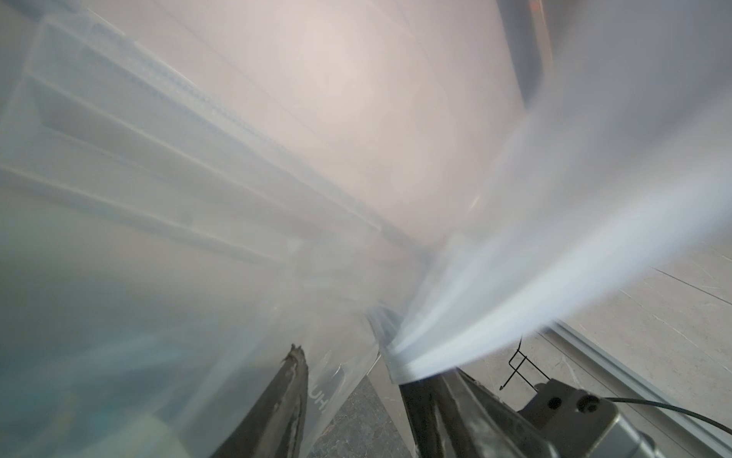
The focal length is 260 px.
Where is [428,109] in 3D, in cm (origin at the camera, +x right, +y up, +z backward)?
(12.9, 22.9, -52.2)

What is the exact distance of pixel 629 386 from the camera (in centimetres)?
58.3

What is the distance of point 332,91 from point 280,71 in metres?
0.076

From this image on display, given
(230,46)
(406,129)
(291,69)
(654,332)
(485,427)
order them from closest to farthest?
(485,427), (230,46), (291,69), (406,129), (654,332)

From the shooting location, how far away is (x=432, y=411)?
0.230ft

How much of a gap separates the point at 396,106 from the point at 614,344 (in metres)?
0.722

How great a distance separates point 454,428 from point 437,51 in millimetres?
575

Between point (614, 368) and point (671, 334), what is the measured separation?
138 millimetres

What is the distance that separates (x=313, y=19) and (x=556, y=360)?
2.800ft

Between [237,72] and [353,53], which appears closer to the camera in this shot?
[237,72]

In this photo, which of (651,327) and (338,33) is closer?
(338,33)

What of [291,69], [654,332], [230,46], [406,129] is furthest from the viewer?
[654,332]

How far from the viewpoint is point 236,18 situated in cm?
30.1

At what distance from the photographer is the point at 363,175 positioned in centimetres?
49.1

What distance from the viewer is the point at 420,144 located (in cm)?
52.2

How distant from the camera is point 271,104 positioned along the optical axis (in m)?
0.342

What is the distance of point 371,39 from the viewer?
14.68 inches

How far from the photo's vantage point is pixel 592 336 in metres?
0.645

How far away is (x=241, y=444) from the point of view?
65mm

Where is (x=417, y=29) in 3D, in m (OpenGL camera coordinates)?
(0.082, 0.299, -0.402)

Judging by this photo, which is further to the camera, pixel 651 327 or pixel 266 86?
pixel 651 327

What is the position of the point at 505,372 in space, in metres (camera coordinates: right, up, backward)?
(0.372, -0.356, -0.702)

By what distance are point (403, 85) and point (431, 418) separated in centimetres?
51.2
